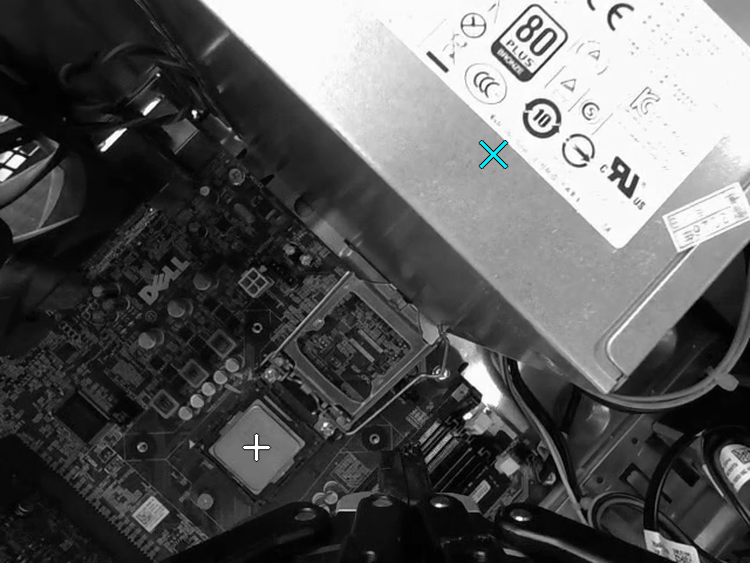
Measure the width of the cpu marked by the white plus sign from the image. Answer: 1.4 inches
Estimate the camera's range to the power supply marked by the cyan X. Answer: 3.1 inches
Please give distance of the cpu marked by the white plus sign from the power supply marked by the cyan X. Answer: 7.0 inches
